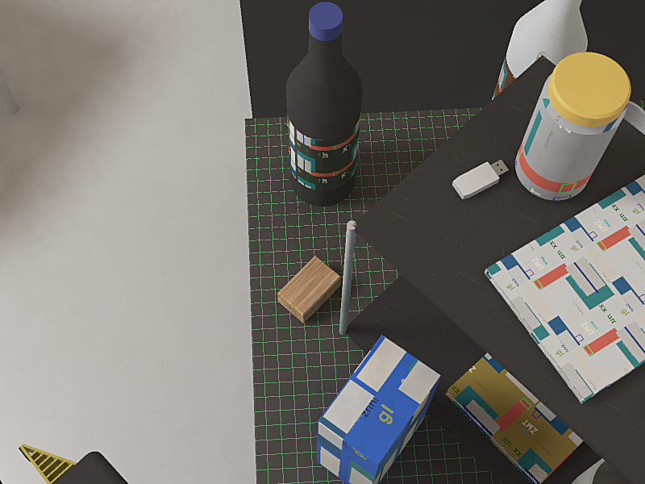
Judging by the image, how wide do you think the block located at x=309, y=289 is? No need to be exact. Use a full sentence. The block located at x=309, y=289 is approximately 42 mm in width.
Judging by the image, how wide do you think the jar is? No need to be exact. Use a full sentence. The jar is approximately 60 mm in width.
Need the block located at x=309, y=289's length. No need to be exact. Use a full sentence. A ruler laid along the block located at x=309, y=289 would read about 65 mm.
